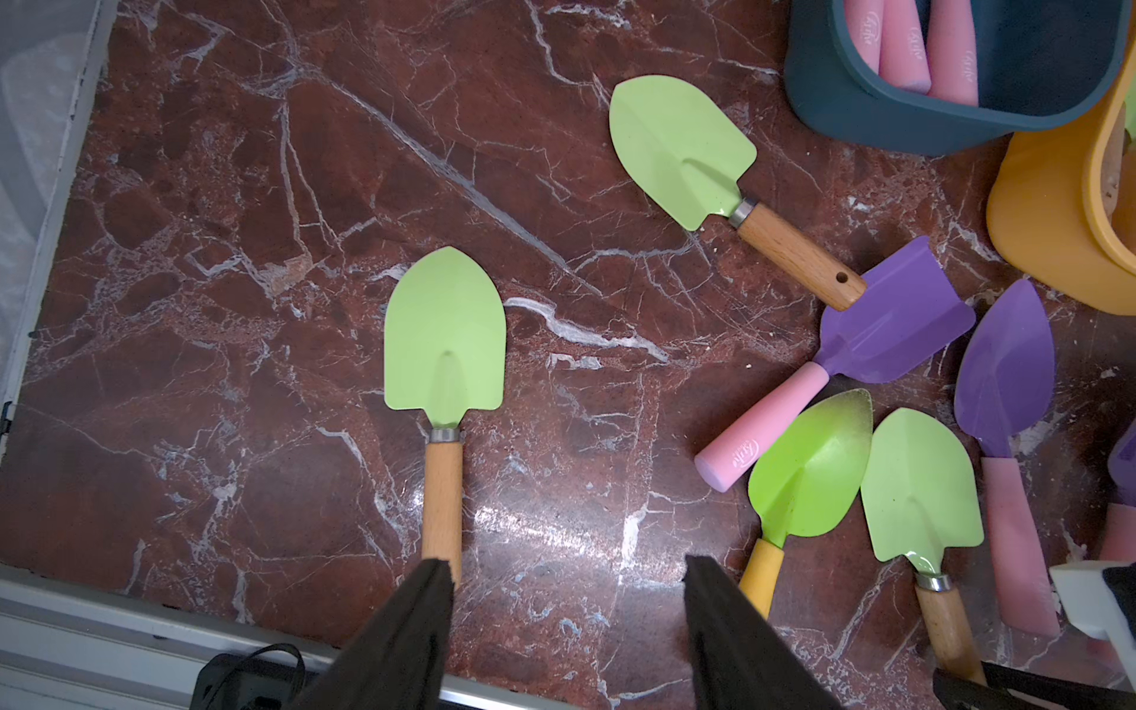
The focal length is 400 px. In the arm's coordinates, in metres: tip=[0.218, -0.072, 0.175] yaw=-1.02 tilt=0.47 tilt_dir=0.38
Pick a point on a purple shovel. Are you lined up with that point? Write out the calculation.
Purple shovel: at (1003, 393)
Where the gripper would land: (544, 432)
Offset right in the image ≈ 0.321 m
Offset up in the image ≈ 0.021 m
Image right, in the arm's axes = (cos(yaw), sin(yaw)) = (cos(-1.02), sin(-1.02)) = (0.523, -0.852)
Image up, in the arm's axes = (-sin(yaw), cos(yaw)) = (0.852, 0.523)
Move = offset right × image right + offset up × image up = 0.321 × (0.523, -0.852) + 0.021 × (0.852, 0.523) = (0.186, -0.263) m
Goal = tip + move = (0.218, -0.072) + (0.186, -0.263) = (0.404, -0.335) m
Distance to move = √(0.186² + (-0.263)²) = 0.322 m
Lined up (within 0.02 m)? 0.322 ≥ 0.02, so no
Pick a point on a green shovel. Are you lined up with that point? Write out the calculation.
Green shovel: at (444, 331)
Where the gripper would land: (544, 432)
Offset right in the image ≈ -0.063 m
Offset up in the image ≈ 0.062 m
Image right, in the arm's axes = (cos(yaw), sin(yaw)) = (cos(-1.02), sin(-1.02)) = (0.523, -0.852)
Image up, in the arm's axes = (-sin(yaw), cos(yaw)) = (0.852, 0.523)
Move = offset right × image right + offset up × image up = -0.063 × (0.523, -0.852) + 0.062 × (0.852, 0.523) = (0.020, 0.086) m
Goal = tip + move = (0.218, -0.072) + (0.020, 0.086) = (0.238, 0.014) m
Distance to move = √(0.020² + 0.086²) = 0.088 m
Lined up (within 0.02 m)? 0.088 ≥ 0.02, so no
